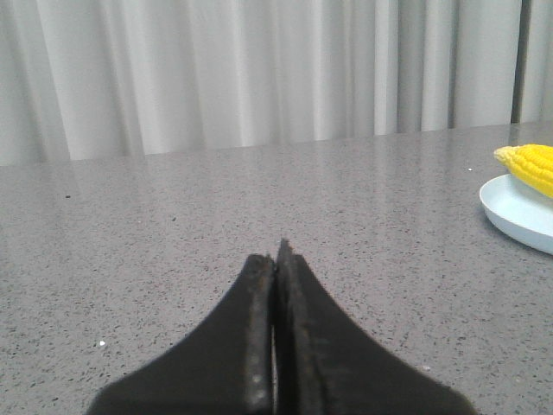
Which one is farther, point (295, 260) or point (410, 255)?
point (410, 255)

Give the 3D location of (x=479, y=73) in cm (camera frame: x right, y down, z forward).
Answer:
(35.7, -20.2, 75.6)

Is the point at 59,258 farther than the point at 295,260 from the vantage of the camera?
Yes

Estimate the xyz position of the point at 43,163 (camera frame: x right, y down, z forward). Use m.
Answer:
(-0.416, -0.044, 0.761)

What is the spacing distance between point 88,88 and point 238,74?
10.10 inches

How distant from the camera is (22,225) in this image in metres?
0.477

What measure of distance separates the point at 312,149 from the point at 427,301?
45.3cm

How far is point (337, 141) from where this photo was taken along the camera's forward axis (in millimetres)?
743

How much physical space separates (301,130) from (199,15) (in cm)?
25.6

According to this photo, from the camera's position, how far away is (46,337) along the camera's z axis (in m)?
0.279

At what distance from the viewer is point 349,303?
0.287m

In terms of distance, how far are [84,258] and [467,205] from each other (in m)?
0.371

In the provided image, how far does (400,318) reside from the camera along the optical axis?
0.879 ft

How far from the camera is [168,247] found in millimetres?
391

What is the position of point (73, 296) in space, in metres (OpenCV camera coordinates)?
(-0.154, 0.082, 0.324)

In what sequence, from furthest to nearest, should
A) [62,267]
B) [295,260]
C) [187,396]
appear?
[62,267] > [295,260] > [187,396]

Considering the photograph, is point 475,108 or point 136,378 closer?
point 136,378

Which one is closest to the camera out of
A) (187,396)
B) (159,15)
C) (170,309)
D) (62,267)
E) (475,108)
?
(187,396)

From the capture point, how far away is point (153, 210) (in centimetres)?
48.8

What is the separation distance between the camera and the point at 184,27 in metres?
0.712

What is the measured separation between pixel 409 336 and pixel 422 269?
0.263 feet

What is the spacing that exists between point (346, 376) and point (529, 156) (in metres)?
0.424

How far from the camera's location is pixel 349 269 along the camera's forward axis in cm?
32.9
